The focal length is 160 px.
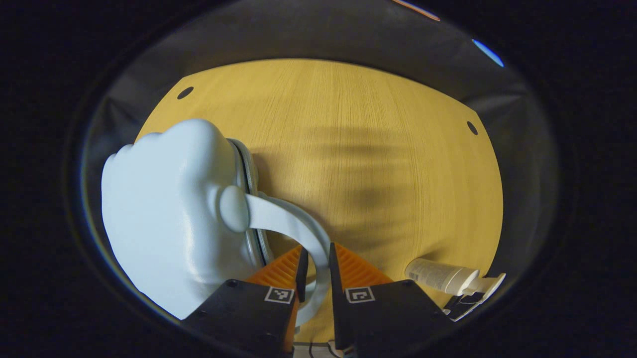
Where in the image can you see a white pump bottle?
[440,276]

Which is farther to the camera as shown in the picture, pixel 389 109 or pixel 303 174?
pixel 389 109

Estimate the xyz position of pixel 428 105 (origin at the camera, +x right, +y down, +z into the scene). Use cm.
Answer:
(29.0, -23.1, 29.8)

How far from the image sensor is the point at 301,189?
0.736 ft

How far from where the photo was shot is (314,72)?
28.9cm

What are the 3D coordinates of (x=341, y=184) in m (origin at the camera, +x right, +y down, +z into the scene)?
(0.034, 0.003, 0.231)

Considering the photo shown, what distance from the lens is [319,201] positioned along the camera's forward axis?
22.2 cm

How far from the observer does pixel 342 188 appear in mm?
230

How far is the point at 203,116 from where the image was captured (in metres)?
0.243

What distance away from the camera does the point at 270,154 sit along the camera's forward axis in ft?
0.767

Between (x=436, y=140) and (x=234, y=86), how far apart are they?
0.483 meters

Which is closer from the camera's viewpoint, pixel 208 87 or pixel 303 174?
pixel 303 174

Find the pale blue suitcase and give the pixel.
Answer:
(164, 223)

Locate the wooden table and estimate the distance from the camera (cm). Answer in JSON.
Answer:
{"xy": [358, 149], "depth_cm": 24.8}

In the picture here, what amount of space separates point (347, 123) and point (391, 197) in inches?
6.34

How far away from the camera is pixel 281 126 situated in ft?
0.812

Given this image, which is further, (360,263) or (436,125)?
(436,125)

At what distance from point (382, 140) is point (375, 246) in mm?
201

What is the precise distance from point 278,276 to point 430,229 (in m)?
0.268

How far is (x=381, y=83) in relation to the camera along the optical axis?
29.9 centimetres
